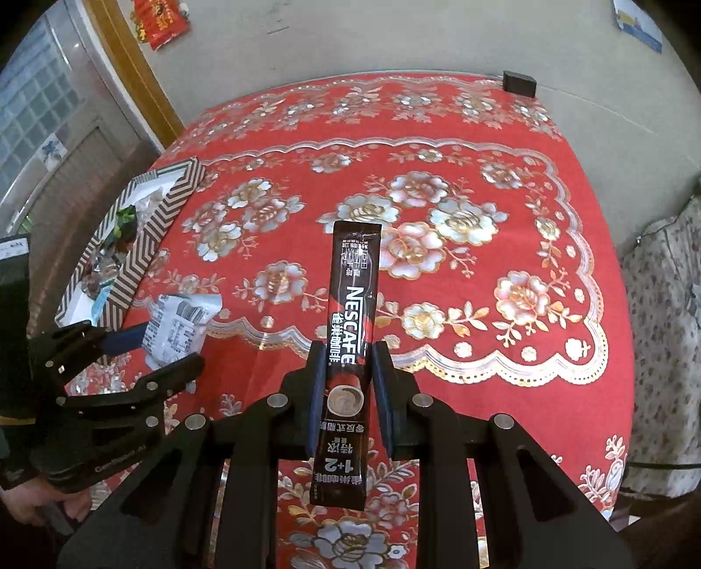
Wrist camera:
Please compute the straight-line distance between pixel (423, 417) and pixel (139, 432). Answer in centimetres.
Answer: I get 12.4 centimetres.
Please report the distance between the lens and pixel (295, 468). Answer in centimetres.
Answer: Its depth is about 15.3 centimetres.
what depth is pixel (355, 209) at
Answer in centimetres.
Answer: Somewhere near 25.3 centimetres.
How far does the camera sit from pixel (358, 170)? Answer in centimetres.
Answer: Maybe 28.3 centimetres.
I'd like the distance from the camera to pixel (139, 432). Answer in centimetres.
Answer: About 8.4 centimetres from the camera.
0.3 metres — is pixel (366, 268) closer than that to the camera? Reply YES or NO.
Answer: YES
